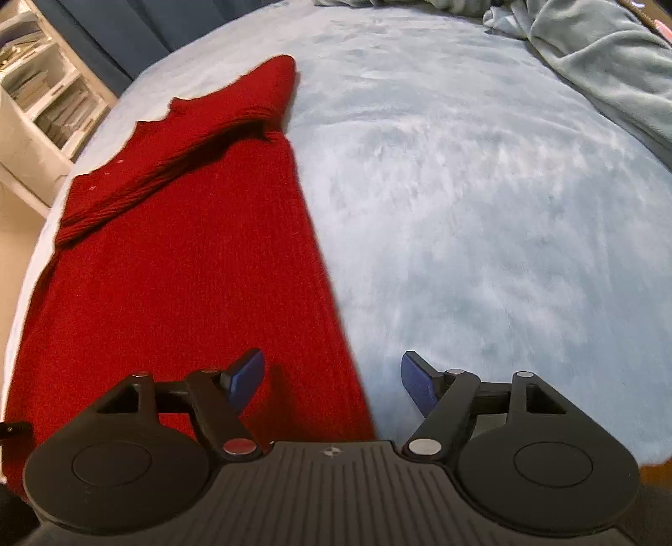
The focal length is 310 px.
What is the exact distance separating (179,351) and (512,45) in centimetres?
46.0

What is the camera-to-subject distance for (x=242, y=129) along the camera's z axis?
0.911ft

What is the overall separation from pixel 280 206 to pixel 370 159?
0.075 m

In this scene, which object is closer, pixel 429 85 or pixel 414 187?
pixel 414 187

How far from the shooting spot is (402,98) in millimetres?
247

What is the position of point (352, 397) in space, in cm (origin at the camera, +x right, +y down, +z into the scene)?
(0.7, 5.0, 13.6)

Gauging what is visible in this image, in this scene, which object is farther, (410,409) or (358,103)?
(358,103)

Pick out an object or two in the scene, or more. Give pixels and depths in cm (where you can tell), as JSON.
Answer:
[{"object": "crumpled grey-green blanket", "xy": [597, 63]}, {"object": "sweater", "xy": [181, 269], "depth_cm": 22.2}]

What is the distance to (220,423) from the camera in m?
0.066

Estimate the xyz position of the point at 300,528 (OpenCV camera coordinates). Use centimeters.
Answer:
(-0.6, 3.7, 3.7)

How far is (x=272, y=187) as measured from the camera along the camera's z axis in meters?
0.232

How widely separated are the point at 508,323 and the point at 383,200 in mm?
111

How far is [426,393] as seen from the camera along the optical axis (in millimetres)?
103

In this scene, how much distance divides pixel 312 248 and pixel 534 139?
184 millimetres

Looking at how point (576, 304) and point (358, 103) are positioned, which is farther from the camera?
point (358, 103)

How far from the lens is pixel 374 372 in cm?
15.0

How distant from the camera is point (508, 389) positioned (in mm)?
82

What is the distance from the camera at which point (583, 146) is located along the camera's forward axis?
167 millimetres
